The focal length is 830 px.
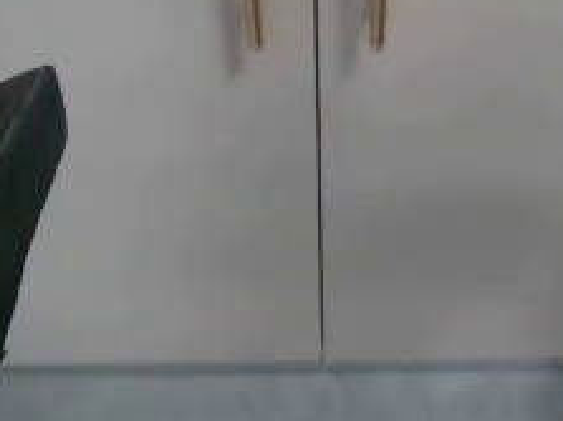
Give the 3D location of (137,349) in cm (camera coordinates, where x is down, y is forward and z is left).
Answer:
(14.1, 87.9, 14.9)

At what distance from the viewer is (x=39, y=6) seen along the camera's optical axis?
0.541 metres

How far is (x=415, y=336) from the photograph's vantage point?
2.819 ft

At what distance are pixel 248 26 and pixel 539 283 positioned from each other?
41.8 cm

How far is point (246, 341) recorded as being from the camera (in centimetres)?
87.0

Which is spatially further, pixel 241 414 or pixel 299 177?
pixel 241 414

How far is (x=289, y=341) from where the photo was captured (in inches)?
34.25

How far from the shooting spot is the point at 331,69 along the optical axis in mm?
578

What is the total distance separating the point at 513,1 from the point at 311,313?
0.404 metres

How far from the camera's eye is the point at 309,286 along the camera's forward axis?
0.789 meters

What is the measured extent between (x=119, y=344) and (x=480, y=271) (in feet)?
1.235

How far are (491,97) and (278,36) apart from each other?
0.165 meters

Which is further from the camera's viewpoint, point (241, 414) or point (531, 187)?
point (241, 414)

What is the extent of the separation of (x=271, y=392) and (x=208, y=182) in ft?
1.260

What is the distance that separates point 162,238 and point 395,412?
15.11 inches

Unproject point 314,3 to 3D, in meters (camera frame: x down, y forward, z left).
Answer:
(-0.139, 0.535, -0.022)

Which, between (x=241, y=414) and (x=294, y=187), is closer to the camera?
(x=294, y=187)

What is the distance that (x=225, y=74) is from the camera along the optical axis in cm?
58.3

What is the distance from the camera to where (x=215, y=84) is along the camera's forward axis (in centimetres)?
59.2

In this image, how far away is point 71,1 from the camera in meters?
0.536

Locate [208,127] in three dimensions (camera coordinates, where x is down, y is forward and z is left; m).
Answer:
(-0.065, 0.627, 0.056)
